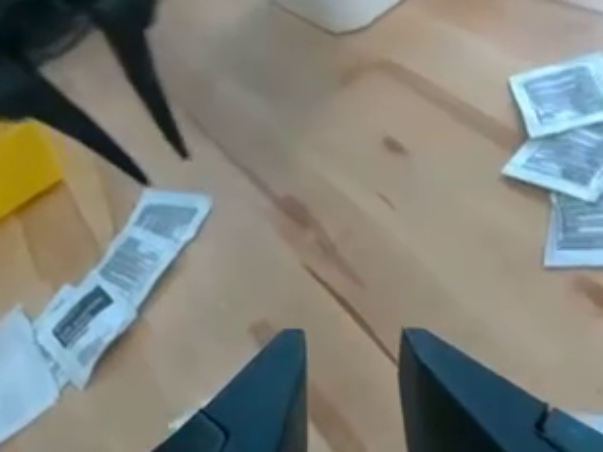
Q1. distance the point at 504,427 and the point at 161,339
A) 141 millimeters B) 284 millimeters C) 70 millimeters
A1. B) 284 millimeters

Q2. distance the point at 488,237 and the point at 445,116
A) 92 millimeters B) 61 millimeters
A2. A) 92 millimeters

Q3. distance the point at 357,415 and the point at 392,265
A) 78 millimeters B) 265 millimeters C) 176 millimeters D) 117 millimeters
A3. A) 78 millimeters

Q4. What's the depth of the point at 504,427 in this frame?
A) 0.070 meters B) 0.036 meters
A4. A) 0.070 meters

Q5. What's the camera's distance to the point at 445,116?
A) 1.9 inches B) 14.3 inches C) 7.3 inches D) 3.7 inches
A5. B) 14.3 inches

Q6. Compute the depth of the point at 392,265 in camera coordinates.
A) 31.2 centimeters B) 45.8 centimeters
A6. A) 31.2 centimeters

